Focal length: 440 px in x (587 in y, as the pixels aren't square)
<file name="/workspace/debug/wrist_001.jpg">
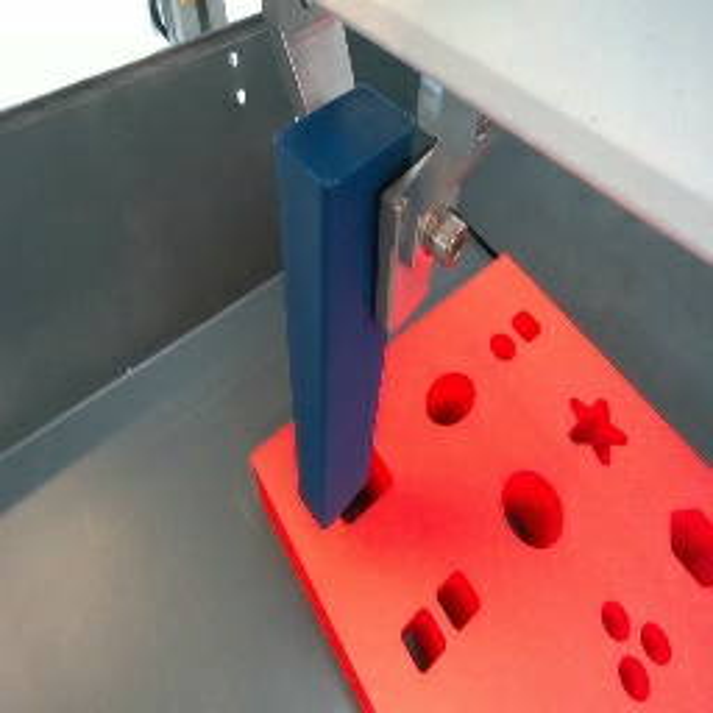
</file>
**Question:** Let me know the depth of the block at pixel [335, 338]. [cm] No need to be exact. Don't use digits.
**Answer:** Fourteen centimetres.

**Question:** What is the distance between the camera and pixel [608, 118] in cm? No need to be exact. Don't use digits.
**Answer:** Six centimetres.

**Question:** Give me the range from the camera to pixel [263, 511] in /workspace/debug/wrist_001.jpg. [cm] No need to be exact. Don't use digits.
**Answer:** Thirty centimetres.

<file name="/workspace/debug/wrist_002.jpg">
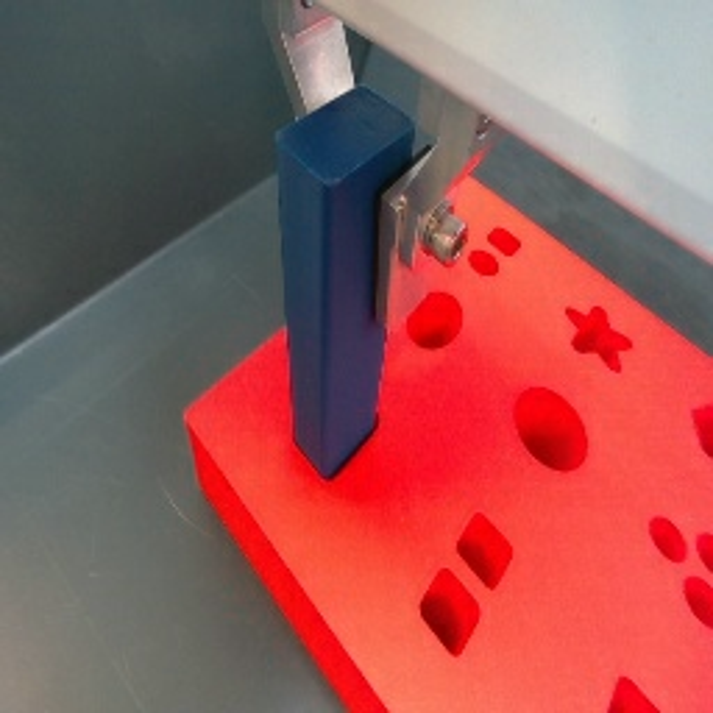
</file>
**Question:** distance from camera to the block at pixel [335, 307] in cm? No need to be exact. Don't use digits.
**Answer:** Thirteen centimetres.

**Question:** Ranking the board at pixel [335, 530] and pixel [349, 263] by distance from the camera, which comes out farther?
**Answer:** The board at pixel [335, 530].

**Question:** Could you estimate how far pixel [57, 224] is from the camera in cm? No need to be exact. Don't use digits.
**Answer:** Twenty-five centimetres.

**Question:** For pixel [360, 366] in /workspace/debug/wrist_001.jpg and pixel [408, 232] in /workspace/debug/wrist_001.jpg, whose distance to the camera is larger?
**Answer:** Pixel [360, 366] in /workspace/debug/wrist_001.jpg.

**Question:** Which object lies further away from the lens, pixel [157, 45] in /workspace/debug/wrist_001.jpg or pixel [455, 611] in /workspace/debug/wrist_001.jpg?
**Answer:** Pixel [157, 45] in /workspace/debug/wrist_001.jpg.

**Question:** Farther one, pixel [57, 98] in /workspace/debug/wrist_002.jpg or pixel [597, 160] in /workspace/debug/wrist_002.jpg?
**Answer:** Pixel [57, 98] in /workspace/debug/wrist_002.jpg.

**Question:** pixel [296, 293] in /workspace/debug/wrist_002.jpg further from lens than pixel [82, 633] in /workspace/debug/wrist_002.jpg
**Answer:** No.

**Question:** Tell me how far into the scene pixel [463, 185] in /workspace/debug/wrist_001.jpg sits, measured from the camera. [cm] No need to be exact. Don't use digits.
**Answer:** Forty-three centimetres.

